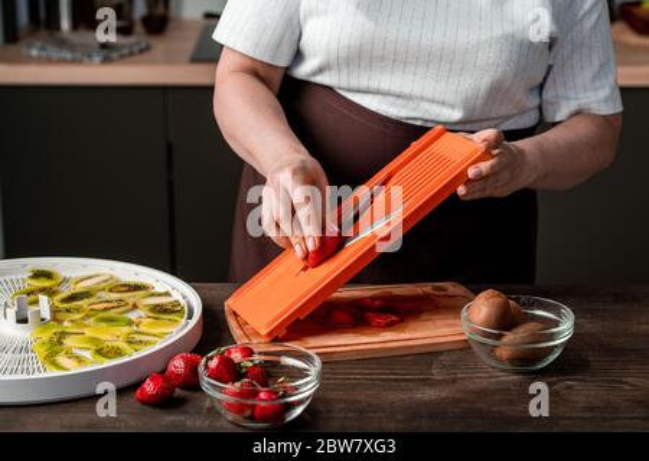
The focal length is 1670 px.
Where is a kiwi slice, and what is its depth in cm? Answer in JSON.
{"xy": [127, 290], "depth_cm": 191.3}
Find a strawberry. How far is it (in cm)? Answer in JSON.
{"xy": [155, 391], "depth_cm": 165.8}
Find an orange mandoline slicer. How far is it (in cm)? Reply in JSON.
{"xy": [318, 283], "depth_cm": 182.4}
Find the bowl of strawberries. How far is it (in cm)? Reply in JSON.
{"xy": [260, 382], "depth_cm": 167.4}
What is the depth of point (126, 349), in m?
1.74
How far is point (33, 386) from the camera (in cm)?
165.1
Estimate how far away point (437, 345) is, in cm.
181.3
